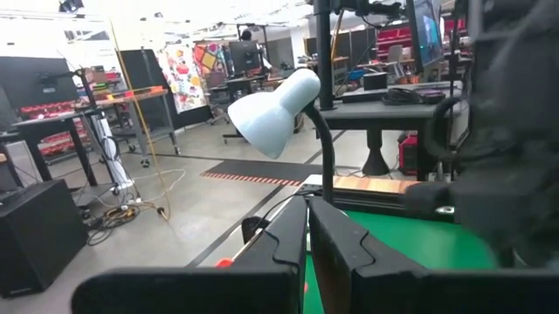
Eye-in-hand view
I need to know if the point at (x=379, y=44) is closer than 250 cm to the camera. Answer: No
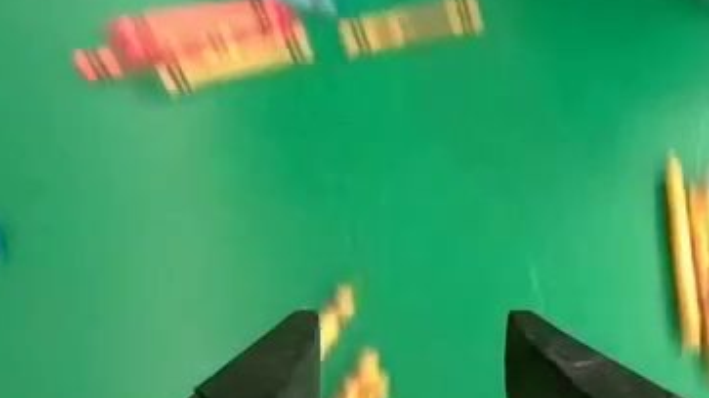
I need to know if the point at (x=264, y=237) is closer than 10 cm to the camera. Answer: No
